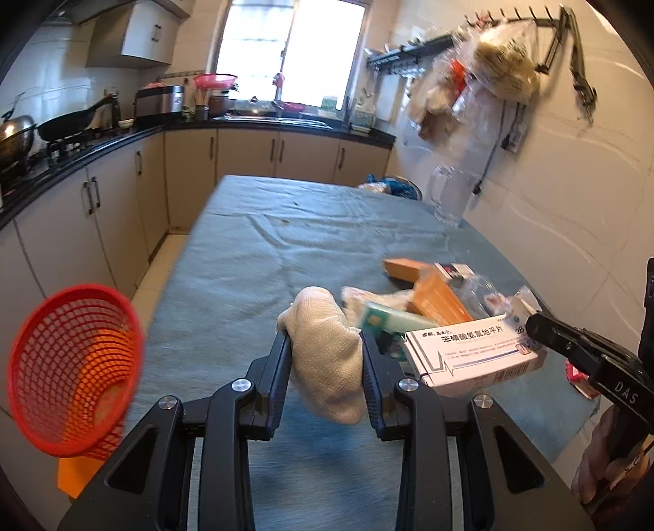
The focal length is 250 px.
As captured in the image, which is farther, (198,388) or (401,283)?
(401,283)

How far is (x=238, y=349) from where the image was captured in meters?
0.208

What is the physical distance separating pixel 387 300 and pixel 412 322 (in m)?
0.054

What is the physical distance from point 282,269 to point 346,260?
98 mm

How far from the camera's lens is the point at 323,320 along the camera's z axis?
10.0 cm

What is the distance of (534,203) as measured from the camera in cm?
53.4

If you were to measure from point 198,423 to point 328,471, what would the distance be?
12.8 centimetres

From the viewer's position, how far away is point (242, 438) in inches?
2.45

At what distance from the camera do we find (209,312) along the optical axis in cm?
23.1

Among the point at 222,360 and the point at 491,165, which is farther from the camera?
the point at 491,165

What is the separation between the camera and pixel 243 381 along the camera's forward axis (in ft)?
0.255

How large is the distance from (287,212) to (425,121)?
0.959m

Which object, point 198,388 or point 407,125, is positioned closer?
point 198,388

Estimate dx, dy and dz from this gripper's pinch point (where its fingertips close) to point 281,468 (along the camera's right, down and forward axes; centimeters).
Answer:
(-3.0, 10.1, 0.2)

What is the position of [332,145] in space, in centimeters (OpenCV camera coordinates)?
(4.7, -76.6, 137.8)

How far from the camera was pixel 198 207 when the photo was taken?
57.62 inches

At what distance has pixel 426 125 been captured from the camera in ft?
3.198

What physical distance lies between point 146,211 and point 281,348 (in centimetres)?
144.7

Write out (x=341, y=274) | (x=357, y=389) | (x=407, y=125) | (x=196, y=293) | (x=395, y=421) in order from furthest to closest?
(x=407, y=125) > (x=341, y=274) > (x=196, y=293) > (x=357, y=389) > (x=395, y=421)

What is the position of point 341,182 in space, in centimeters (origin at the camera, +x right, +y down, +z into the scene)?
(10.4, -57.1, 152.3)

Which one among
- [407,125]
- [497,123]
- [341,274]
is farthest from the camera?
[407,125]

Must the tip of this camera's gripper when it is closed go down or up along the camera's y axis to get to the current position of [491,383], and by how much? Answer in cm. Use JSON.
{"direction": "down", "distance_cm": 3.6}

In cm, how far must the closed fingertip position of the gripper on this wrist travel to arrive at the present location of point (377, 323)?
9.5

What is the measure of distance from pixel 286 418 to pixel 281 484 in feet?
0.180

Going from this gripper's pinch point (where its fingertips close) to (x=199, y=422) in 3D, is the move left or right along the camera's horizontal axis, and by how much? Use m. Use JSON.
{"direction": "left", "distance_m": 0.039}

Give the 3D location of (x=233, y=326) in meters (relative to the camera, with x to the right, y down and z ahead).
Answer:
(-0.088, 0.053, 0.226)

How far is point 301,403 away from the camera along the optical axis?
18.0 centimetres
